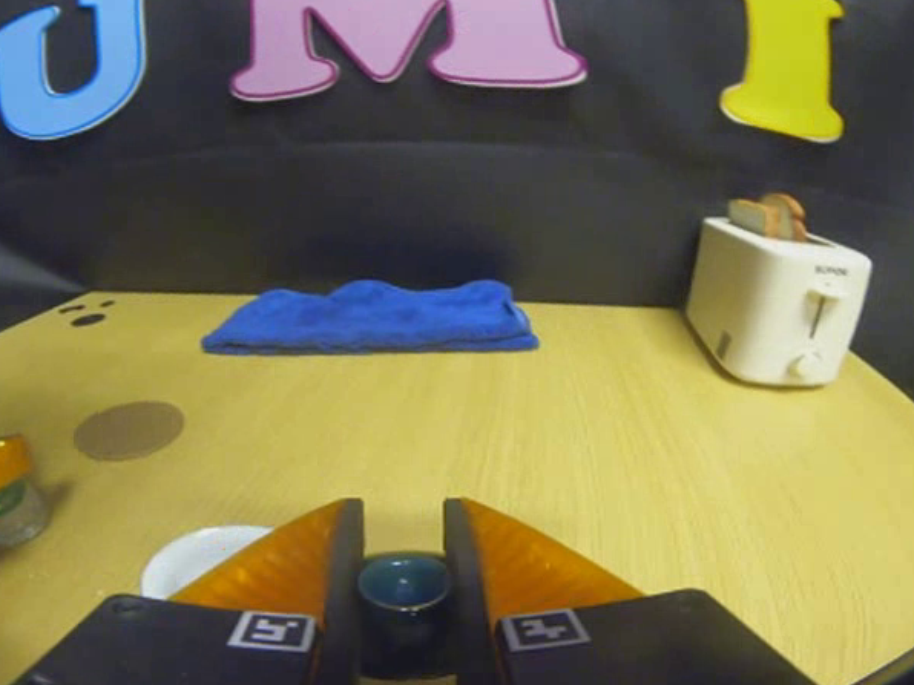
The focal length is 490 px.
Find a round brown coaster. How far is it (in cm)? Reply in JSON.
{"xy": [129, 429], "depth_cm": 36.2}
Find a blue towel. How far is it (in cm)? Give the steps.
Pixel: (370, 317)
Edges: (229, 317), (528, 317)
Span in the image = 528 − 229 = 299 px
Real span ≈ 33.6 cm
Depth = focal length × real span ÷ span in the image = 490 × 33.6 ÷ 299 = 55.1 cm
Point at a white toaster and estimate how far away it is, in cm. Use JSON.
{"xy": [778, 299], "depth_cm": 32.3}
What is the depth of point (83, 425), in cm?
36.5
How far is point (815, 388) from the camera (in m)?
0.357
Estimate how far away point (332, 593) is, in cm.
8.6
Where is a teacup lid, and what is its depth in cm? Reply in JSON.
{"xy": [402, 583], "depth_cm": 10.2}
